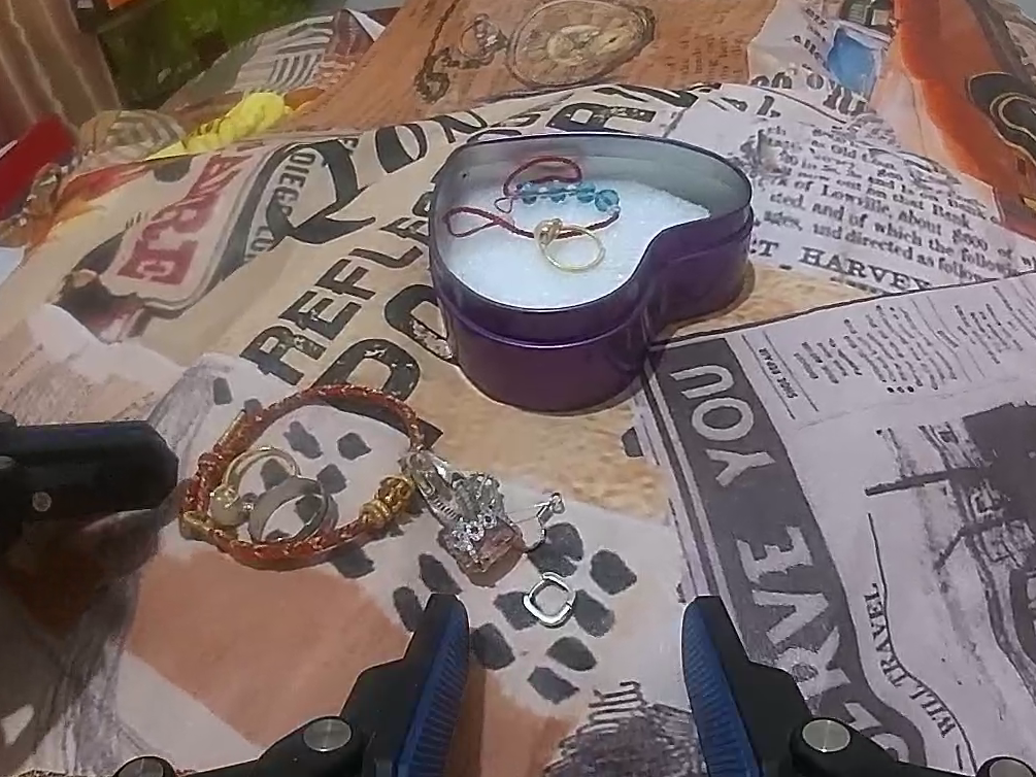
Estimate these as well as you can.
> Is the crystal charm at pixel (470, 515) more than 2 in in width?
no
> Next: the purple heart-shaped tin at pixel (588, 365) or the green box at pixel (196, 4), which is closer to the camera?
the purple heart-shaped tin
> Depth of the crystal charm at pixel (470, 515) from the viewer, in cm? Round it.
15 cm
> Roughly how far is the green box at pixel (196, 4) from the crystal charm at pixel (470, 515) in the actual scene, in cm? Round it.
163 cm
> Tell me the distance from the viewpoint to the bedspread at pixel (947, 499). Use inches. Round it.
5 in
